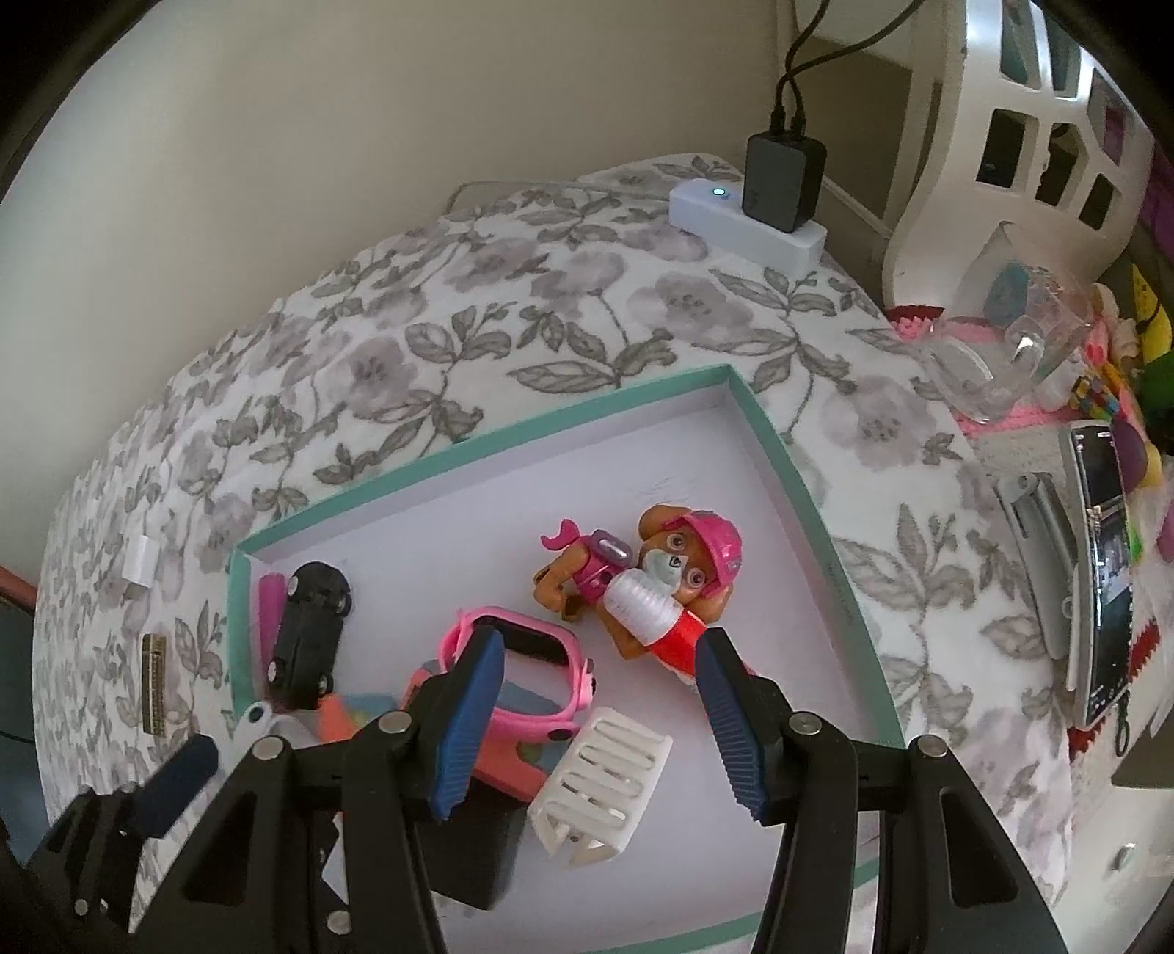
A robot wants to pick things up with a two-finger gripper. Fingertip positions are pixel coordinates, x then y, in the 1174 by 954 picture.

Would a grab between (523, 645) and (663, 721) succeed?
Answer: No

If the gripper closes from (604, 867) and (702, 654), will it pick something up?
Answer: No

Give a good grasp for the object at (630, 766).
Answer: [[536, 750], [671, 817]]

